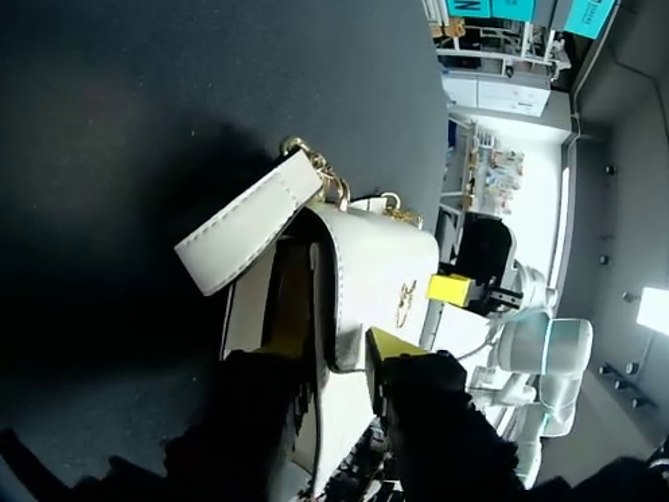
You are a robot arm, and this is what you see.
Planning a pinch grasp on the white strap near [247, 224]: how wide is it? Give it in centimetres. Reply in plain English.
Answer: The estimated width of the white strap near [247, 224] is 1.7 cm.
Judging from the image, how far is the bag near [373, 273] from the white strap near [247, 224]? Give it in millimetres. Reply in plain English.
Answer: Measured point to point, the bag near [373, 273] and the white strap near [247, 224] are 68 mm apart.
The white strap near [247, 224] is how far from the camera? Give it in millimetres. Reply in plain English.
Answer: The depth of the white strap near [247, 224] is 83 mm.
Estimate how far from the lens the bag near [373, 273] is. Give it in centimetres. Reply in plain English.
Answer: The camera is separated from the bag near [373, 273] by 13.0 cm.
